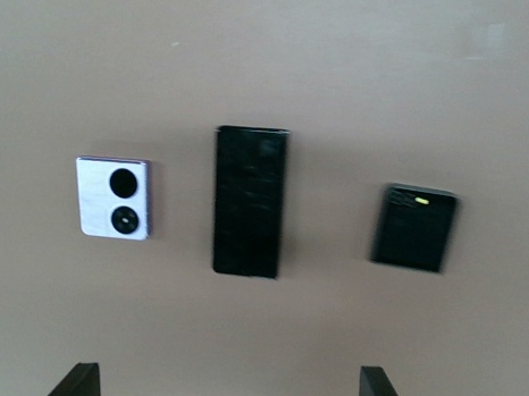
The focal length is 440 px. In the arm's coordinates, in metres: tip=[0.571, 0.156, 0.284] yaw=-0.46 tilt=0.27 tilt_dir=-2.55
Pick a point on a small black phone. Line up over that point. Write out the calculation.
Small black phone: pixel (249, 153)
Where the gripper would land: (287, 178)
Offset right in the image: about -0.037 m
Offset up in the image: about 0.027 m
Image right, in the arm's axes = (cos(yaw), sin(yaw)) = (cos(-0.46), sin(-0.46)) = (0.896, -0.444)
Image up, in the arm's axes = (-sin(yaw), cos(yaw)) = (0.444, 0.896)
Move = offset right * image right + offset up * image up = -0.037 * (0.896, -0.444) + 0.027 * (0.444, 0.896) = (-0.021, 0.041) m
Goal = tip + move = (0.571, 0.156) + (-0.021, 0.041) = (0.550, 0.197) m
Length of the move = sqrt((-0.021)^2 + 0.041^2) = 0.046 m
Lined up before moving (within 0.02 m)? 0.046 >= 0.02, so no
